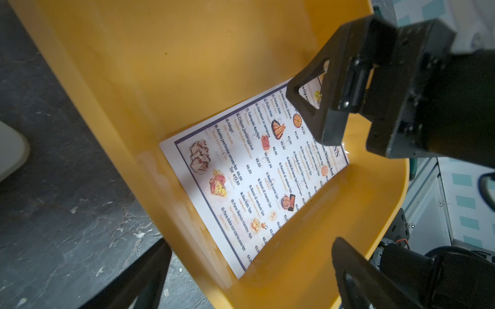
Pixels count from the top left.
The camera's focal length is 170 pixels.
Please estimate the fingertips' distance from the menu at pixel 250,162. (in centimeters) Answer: 9.7
